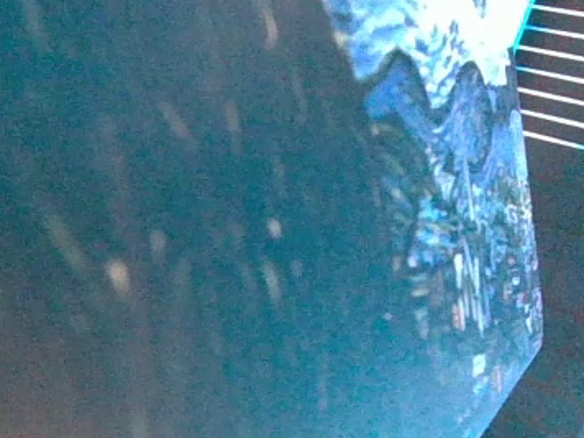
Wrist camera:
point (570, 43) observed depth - 63 cm
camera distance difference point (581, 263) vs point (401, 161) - 54 cm
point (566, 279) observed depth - 61 cm
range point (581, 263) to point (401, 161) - 59 cm
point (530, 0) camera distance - 60 cm
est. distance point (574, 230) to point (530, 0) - 21 cm
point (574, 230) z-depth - 61 cm
